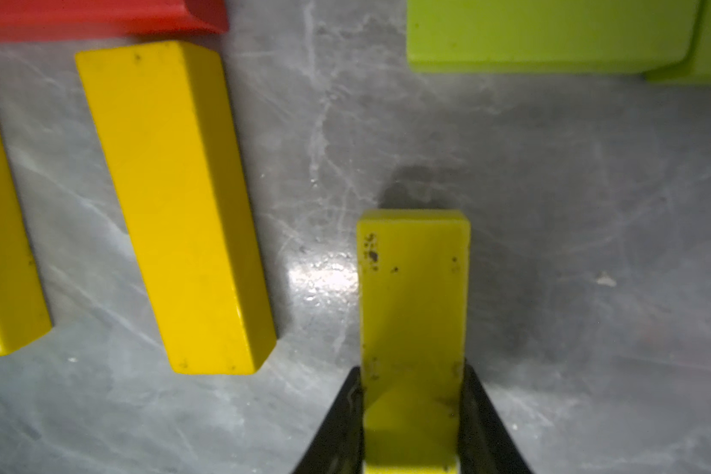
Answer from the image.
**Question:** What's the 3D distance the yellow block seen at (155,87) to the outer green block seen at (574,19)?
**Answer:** 9.8 centimeters

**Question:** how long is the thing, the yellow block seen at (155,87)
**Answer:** Around 8.9 centimeters long.

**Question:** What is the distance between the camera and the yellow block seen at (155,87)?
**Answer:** About 7.1 centimeters.

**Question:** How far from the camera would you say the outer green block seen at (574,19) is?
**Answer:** Around 6.0 centimeters.

